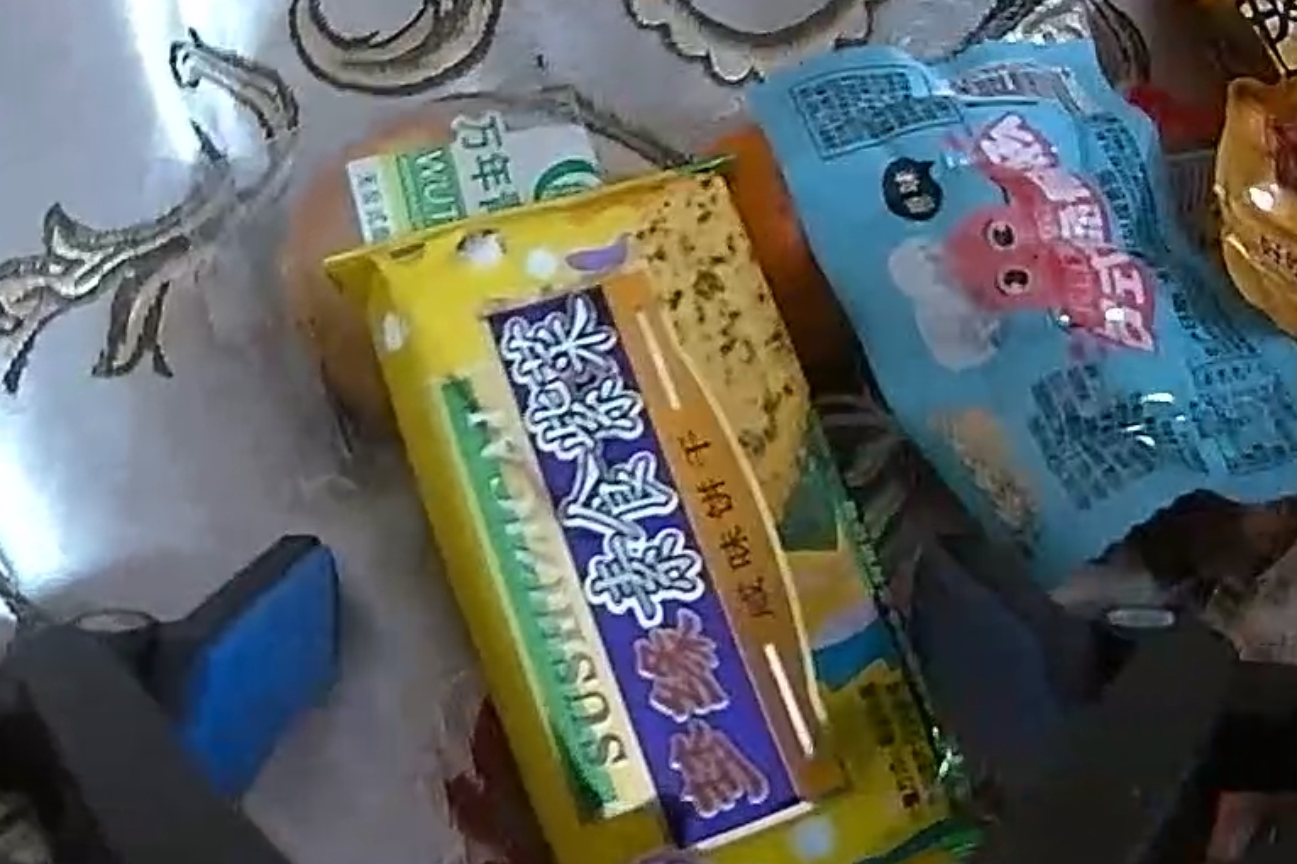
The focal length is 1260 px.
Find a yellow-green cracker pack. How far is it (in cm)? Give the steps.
Position in the image: (649, 529)
Edge pixels: (475, 644), (848, 501)
Apparent size = √((848 − 475)² + (644 − 501)²) = 399 px
Real size ≈ 4.9 cm
Distance from the camera = focal length × real size / apparent size = 1260 × 4.9 / 399 = 15.5 cm
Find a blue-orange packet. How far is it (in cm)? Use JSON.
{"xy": [1082, 376], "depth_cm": 15.6}
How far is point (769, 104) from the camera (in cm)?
19.2
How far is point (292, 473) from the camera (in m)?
0.17
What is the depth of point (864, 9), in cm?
20.8
